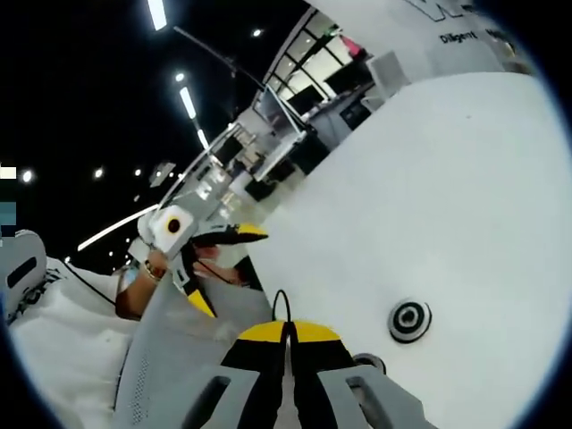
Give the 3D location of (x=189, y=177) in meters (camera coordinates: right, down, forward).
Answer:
(-2.847, -1.442, 4.807)

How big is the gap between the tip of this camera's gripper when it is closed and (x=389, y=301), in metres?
0.121

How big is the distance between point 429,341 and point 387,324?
5.3 centimetres

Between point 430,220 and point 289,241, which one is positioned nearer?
point 430,220

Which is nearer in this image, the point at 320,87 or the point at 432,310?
the point at 432,310

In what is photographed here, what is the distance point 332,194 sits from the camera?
1.419ft

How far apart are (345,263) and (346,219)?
99 mm

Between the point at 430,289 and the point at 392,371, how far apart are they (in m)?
0.092

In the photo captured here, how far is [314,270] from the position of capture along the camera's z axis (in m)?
0.302

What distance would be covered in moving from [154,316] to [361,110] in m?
2.321

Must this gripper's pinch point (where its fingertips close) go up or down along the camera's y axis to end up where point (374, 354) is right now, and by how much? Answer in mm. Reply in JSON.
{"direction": "down", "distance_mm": 66}

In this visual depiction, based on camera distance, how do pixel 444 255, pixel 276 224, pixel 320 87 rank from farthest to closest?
pixel 320 87, pixel 276 224, pixel 444 255

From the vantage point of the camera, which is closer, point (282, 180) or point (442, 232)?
point (442, 232)

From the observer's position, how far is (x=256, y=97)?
4.424 m

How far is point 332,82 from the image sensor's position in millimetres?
2542

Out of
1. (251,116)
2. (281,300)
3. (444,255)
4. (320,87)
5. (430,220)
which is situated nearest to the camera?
(444,255)

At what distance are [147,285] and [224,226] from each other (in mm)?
215

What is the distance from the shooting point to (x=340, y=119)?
178.9 centimetres

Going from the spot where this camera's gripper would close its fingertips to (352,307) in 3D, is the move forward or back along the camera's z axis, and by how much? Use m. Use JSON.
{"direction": "forward", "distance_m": 0.080}

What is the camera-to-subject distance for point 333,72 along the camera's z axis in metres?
2.338

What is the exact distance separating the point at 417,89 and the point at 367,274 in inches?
34.81

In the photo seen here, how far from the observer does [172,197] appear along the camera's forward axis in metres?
4.835

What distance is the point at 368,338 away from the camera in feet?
0.533

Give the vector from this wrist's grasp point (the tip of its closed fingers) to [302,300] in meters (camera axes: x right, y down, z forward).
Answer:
(0.017, 0.049, 0.145)

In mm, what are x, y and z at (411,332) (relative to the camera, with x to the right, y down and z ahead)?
(108, 93, 120)

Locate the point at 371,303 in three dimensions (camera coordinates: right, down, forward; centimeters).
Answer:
(9.6, 8.8, 19.1)

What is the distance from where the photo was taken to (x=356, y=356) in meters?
0.142
